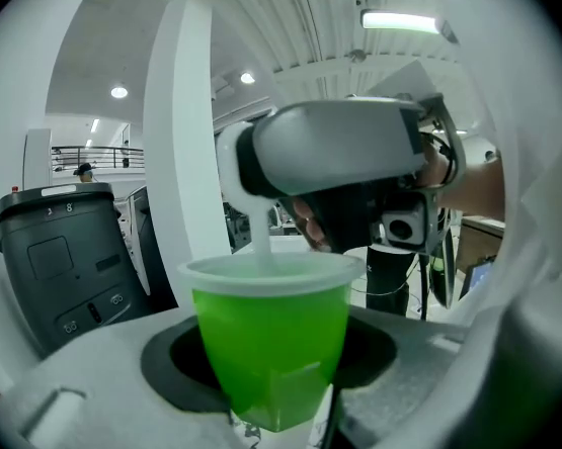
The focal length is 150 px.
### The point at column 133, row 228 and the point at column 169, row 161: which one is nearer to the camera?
the point at column 169, row 161

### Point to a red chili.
no red chili in this image

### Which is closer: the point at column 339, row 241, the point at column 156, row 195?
the point at column 339, row 241

